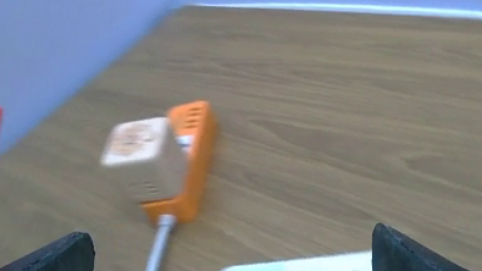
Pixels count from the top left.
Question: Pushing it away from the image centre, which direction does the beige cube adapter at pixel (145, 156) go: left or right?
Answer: left

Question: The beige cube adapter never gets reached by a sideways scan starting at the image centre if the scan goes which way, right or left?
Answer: right

